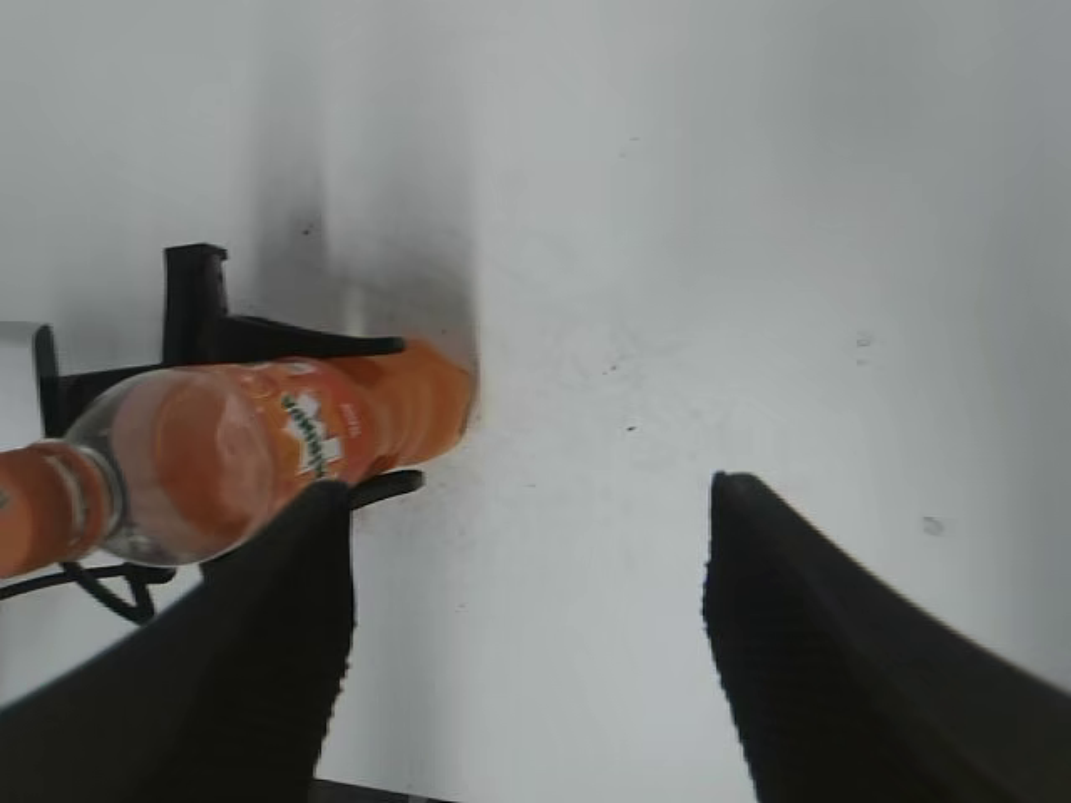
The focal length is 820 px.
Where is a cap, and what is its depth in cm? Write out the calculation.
Pixel: (54, 489)
Opposite edges: (55, 444), (55, 561)
Span in pixels = 561 - 444 = 117 px
Physical span: about 2.8 cm
Depth = focal length * physical span / span in pixels = 820 * 2.8 / 117 = 19.6 cm
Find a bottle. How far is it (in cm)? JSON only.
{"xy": [184, 459], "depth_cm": 22.7}
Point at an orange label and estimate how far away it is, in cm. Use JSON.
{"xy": [313, 414], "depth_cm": 26.7}
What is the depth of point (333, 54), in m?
0.415
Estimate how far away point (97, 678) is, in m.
0.072
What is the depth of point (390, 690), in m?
0.432
